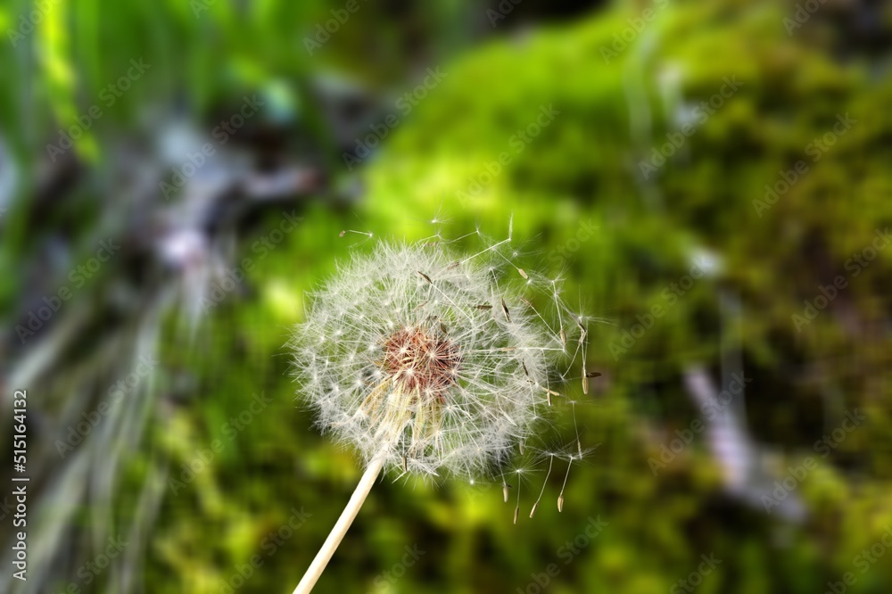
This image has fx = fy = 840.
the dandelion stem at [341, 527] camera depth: 13.1 centimeters
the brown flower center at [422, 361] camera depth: 14.9 centimeters
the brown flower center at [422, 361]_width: 1.4 centimeters
